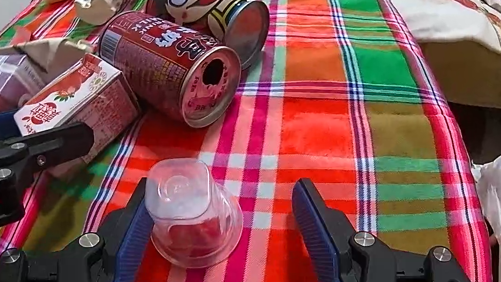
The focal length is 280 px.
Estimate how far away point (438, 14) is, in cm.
41.1
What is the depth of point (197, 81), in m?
0.14
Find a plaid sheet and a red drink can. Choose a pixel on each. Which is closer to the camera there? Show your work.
Plaid sheet: pixel (342, 105), depth ≈ 15.9 cm
Red drink can: pixel (179, 70), depth ≈ 13.7 cm
Compare the depths: 13.7 < 15.9
Closer to the camera: red drink can
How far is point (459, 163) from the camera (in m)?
0.12
